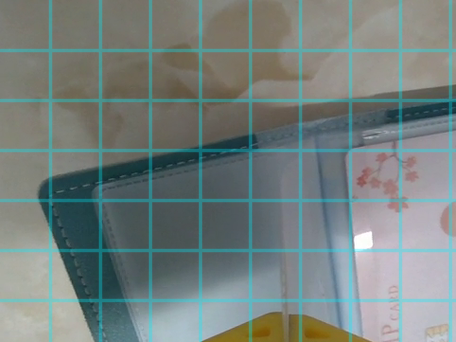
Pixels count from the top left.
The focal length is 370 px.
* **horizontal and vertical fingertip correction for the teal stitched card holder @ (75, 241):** 2.9 inches to the left / 0.1 inches up
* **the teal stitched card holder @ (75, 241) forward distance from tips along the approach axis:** 1.4 inches
